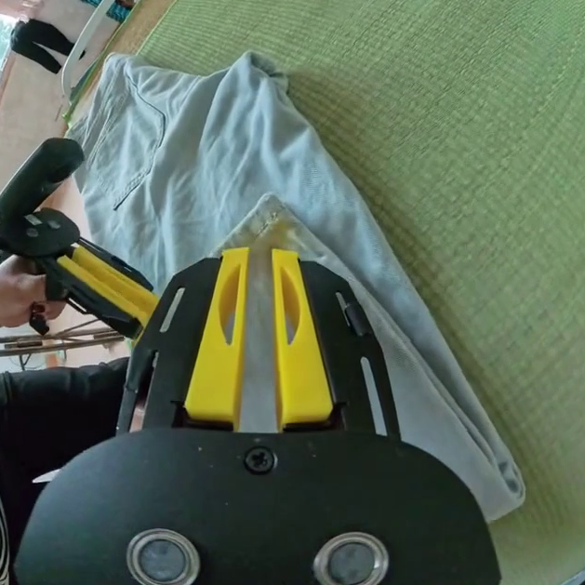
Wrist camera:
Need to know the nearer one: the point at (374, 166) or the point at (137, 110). The point at (374, 166).
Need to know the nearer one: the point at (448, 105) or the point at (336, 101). The point at (448, 105).
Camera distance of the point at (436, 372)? 16.0 cm.
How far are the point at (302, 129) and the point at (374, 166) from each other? 6.4 cm.
